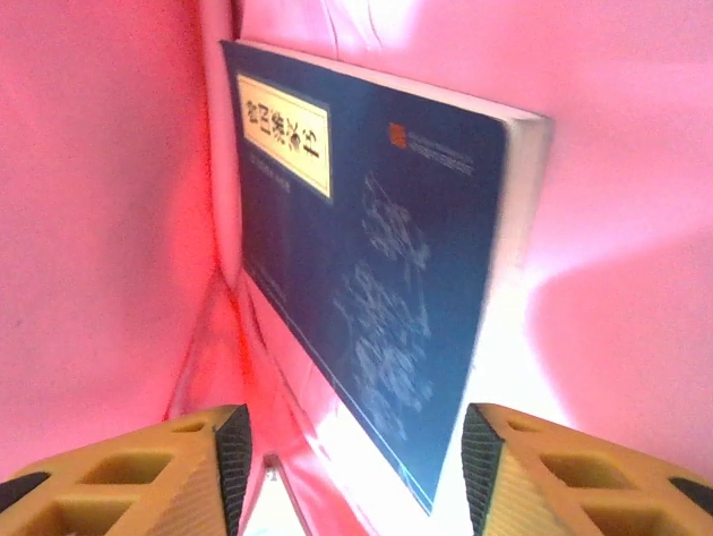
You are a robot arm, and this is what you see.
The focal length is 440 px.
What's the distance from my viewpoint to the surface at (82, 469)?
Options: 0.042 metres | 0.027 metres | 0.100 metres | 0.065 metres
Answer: 0.065 metres
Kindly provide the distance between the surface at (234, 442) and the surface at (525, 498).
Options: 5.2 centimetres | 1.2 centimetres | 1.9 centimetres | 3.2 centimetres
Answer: 5.2 centimetres
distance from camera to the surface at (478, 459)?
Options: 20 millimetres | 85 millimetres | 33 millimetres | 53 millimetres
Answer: 85 millimetres
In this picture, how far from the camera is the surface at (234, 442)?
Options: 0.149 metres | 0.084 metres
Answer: 0.084 metres
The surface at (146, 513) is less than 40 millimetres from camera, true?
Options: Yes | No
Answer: No
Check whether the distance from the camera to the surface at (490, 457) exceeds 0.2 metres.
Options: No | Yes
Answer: No
